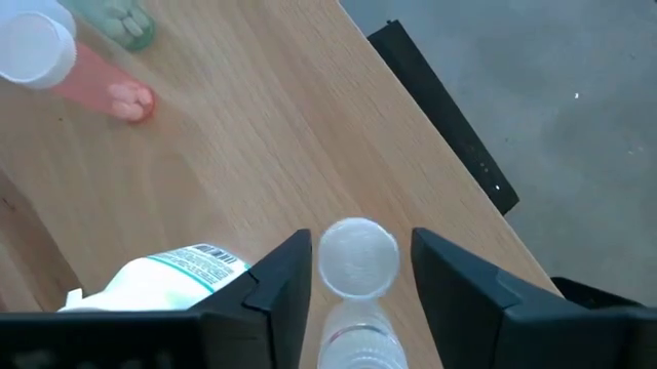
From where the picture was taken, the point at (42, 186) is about 18 cm away.
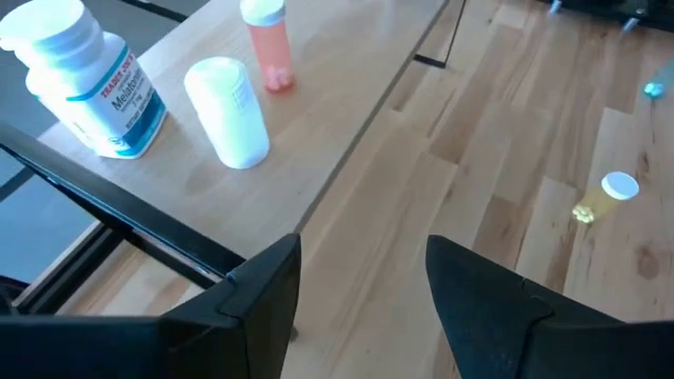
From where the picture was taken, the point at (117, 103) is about 19 cm away.
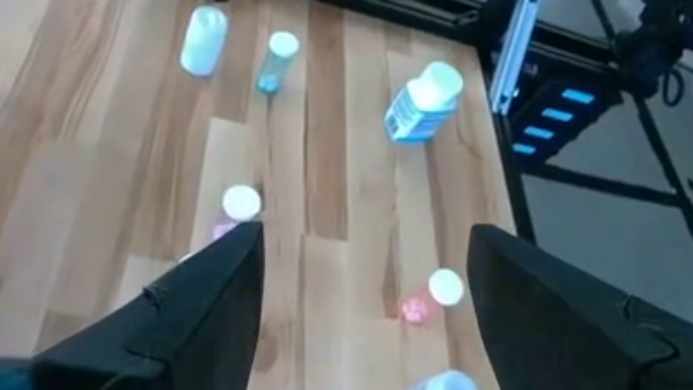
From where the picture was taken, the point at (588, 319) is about 7 cm away.
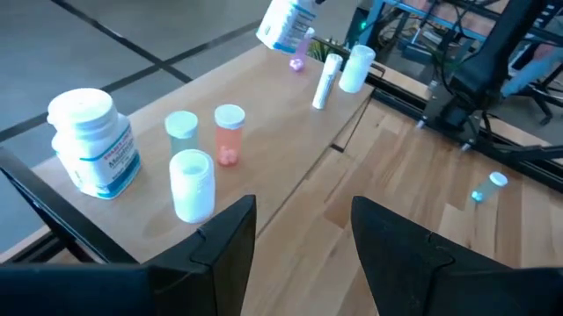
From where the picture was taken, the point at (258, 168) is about 29 cm away.
